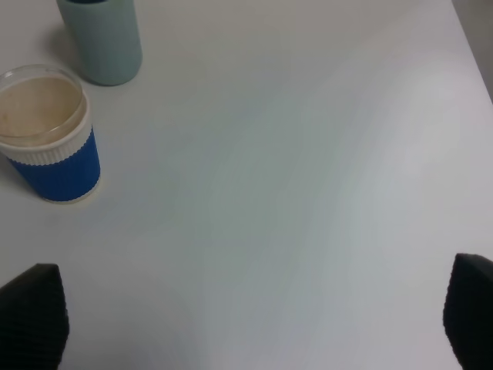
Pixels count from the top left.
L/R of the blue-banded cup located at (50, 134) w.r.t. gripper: left
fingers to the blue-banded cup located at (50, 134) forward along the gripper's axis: 20.3 cm
